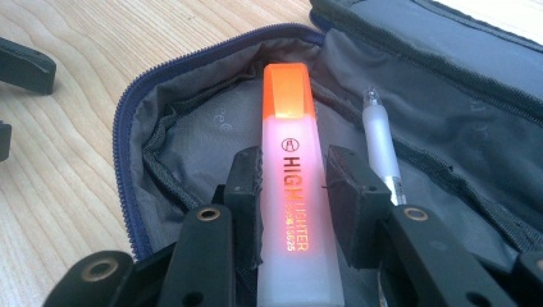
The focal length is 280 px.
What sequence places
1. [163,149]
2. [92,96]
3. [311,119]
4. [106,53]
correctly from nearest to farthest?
[311,119]
[163,149]
[92,96]
[106,53]

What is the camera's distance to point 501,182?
0.12 meters

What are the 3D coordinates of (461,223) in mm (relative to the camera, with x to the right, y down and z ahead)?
(83, 30, 120)

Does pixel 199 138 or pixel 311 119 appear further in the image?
pixel 199 138

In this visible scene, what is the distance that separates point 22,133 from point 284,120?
0.519 ft

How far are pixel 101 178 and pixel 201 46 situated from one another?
0.360 feet

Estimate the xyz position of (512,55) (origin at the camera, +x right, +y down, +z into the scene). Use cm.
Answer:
(12.7, -5.1, 14.6)

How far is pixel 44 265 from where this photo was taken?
4.82 inches

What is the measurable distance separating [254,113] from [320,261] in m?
0.09

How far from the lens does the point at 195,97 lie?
0.14 m

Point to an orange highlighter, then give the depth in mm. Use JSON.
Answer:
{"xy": [288, 186], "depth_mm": 92}

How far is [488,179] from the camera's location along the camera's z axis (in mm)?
126

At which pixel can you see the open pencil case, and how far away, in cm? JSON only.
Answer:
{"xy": [192, 128], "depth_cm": 14.2}

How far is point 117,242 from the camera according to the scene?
0.13 meters

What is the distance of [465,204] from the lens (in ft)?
0.41

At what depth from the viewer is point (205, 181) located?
12.6 cm

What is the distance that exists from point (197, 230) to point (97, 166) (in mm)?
114

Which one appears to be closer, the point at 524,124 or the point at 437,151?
the point at 524,124

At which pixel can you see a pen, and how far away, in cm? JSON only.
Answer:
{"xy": [380, 143], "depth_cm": 12.2}

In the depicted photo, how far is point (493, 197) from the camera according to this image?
12.5 cm
